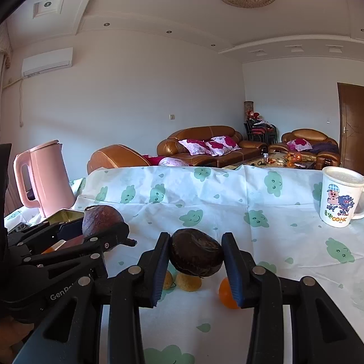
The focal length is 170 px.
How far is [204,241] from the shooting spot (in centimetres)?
10.4

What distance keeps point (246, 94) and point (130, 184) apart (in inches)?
188.16

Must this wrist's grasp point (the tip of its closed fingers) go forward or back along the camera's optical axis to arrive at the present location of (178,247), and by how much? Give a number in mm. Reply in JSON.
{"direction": "back", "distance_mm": 26}

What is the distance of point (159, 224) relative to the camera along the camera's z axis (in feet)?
1.043

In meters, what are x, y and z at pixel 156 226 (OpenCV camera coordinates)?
(-0.049, 0.082, 0.314)

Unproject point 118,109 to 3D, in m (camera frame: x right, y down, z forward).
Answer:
(-0.985, -1.120, 2.341)

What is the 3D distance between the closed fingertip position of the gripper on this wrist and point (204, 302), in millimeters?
90

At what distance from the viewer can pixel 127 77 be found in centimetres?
230.2

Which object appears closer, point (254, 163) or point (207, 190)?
point (207, 190)

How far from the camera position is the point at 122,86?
229.7cm

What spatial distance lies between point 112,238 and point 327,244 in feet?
0.989

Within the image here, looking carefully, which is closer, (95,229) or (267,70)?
(95,229)

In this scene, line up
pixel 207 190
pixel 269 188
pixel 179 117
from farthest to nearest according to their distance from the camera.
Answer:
pixel 179 117
pixel 207 190
pixel 269 188

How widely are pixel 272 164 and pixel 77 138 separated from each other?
2.548m

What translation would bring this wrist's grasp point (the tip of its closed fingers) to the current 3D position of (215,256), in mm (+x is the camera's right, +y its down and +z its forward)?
(9, 1, -30)

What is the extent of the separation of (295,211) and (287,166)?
5.363 feet

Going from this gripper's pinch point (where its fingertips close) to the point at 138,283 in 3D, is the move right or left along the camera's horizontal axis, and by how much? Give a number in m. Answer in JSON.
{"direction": "left", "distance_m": 0.031}

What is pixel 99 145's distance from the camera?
2282 millimetres

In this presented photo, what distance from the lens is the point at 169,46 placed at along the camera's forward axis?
2.580 meters

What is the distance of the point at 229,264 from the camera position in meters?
0.083

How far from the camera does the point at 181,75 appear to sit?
9.447ft

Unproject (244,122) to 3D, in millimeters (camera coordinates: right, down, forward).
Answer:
(1617, -1578, 4114)

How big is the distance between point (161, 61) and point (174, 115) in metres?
1.108

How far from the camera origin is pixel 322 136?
8.680ft

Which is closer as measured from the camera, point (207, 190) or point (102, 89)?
point (207, 190)

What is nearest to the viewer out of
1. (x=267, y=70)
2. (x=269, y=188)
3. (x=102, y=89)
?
(x=269, y=188)

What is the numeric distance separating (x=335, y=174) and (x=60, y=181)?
690mm
